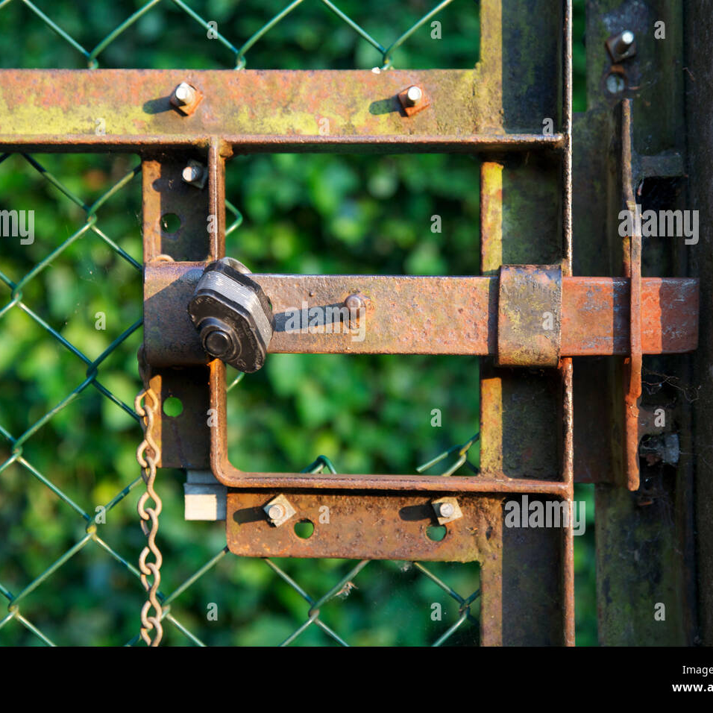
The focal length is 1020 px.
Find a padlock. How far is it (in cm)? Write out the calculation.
Position in the image: (232, 315)
Edge pixels: (215, 260), (250, 371)
Span in the image = √((250 - 215)² + (371 - 260)²) = 116 px
Actual span ≈ 5.2 cm
Distance = focal length × actual span / span in the image = 1020 × 5.2 / 116 = 45.7 cm
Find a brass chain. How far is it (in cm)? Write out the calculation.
Position in the image: (154, 512)
Edge pixels: (142, 346), (154, 644)
Span in the image = √((154 - 142)² + (644 - 346)²) = 298 px
Actual span ≈ 14.7 cm
Distance = focal length × actual span / span in the image = 1020 × 14.7 / 298 = 50.3 cm
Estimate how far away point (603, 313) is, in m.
0.47
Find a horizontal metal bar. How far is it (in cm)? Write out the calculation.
Position in the image: (419, 316)
Edge pixels: (144, 312), (694, 316)
Span in the image = √((694 - 144)² + (316 - 312)²) = 550 px
Actual span ≈ 26.2 cm
Distance = focal length × actual span / span in the image = 1020 × 26.2 / 550 = 48.6 cm
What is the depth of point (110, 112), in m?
0.51
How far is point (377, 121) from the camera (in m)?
0.50
